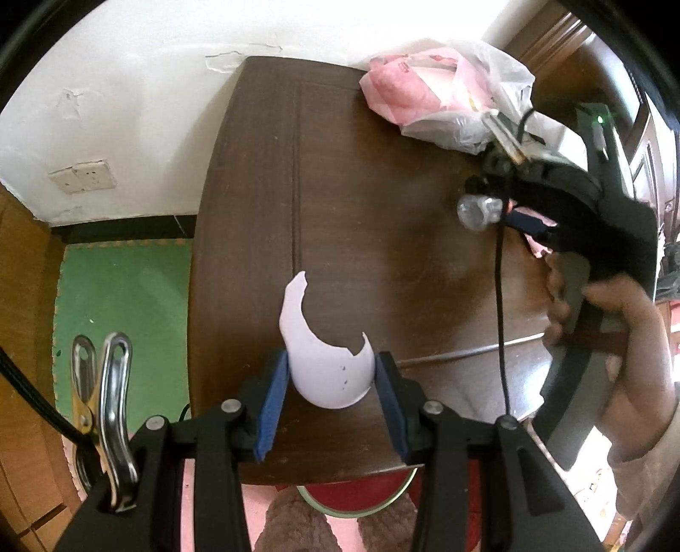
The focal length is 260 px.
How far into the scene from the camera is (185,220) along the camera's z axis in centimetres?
56.8

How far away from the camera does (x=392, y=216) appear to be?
7.46 inches

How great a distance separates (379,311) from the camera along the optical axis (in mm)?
167

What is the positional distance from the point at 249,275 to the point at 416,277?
114 mm

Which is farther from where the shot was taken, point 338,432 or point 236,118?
point 236,118

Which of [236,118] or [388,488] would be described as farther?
[388,488]

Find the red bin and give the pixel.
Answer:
(361,495)

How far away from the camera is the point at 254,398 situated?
8.5 cm

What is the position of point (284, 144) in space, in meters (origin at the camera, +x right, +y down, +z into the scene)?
(-0.040, -0.115, 0.182)

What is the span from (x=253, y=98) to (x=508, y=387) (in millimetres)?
354

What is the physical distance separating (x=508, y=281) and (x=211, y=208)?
0.259m

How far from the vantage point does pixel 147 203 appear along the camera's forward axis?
1.530 ft

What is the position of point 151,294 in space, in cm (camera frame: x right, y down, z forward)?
(-49.9, 1.2, 58.8)

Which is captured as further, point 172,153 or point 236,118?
point 172,153

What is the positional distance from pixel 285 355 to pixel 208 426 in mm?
55

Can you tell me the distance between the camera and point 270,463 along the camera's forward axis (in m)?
0.125

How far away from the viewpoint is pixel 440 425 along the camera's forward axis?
68 millimetres

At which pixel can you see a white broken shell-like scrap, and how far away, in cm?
[325,361], 12.0 cm

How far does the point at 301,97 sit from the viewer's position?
0.203 meters
